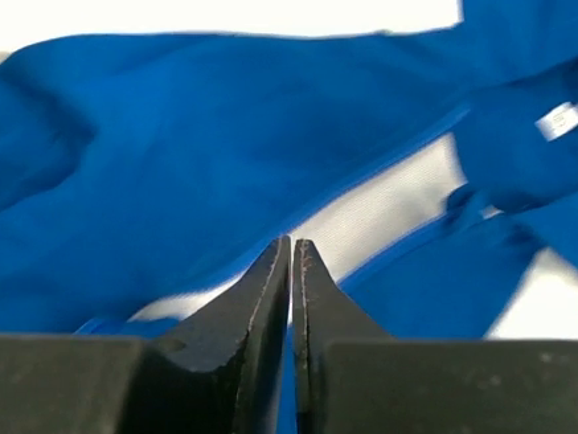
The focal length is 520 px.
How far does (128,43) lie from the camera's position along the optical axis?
0.23m

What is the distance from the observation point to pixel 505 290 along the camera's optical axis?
10.15 inches

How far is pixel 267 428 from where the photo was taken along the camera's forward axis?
0.08 meters

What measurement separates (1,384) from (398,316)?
0.25 meters

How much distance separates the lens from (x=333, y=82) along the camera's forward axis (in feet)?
0.85

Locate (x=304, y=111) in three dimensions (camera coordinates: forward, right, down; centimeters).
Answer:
(26.0, 0.8, -5.3)

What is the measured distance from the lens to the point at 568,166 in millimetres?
272

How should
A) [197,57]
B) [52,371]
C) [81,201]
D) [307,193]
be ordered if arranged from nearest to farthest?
[52,371] < [81,201] < [197,57] < [307,193]

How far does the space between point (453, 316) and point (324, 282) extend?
0.595ft

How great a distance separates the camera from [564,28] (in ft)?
0.90

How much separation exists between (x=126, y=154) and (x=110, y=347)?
18.8cm

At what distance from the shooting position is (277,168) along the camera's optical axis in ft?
0.87

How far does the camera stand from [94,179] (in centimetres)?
21.0

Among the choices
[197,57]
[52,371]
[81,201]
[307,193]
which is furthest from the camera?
[307,193]

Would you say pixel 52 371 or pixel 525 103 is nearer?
pixel 52 371

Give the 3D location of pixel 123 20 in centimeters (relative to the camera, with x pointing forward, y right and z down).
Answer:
(22.7, -7.3, -8.7)

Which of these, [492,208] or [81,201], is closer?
[81,201]

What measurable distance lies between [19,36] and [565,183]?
0.27m

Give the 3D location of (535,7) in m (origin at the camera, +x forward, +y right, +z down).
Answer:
(0.275, 0.137, -0.116)

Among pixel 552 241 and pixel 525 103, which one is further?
pixel 525 103

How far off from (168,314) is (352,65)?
0.15 m

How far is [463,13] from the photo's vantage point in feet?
0.89

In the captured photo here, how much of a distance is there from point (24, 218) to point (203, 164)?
7.6 cm
